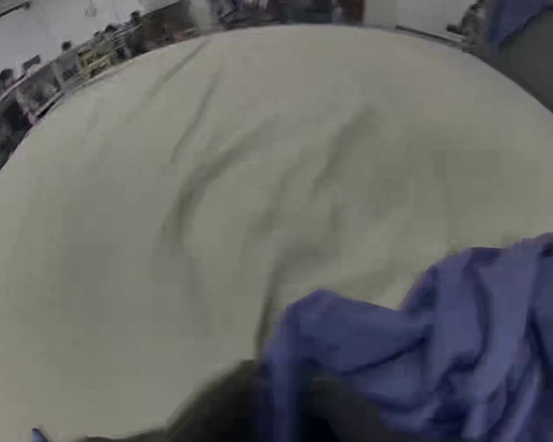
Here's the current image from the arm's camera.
- Estimate how far from the lens pixel <381, 200> is. Tell me briefly.
- Approximately 0.162 metres.
- how far away is pixel <232, 240> from the camera in this shot
Tell me briefly.
- 0.151 metres, roughly.
- i need the depth for pixel <358, 287>
Tell me briefly.
- About 0.125 metres from the camera.
- For this image, determine the depth of pixel <75, 305>. Tell me briefly.
- That's 0.130 metres.
- Tell me: pixel <190, 218> or pixel <345, 247>, which is nearer the camera? Tell me briefly.
- Pixel <345, 247> is the nearer one.
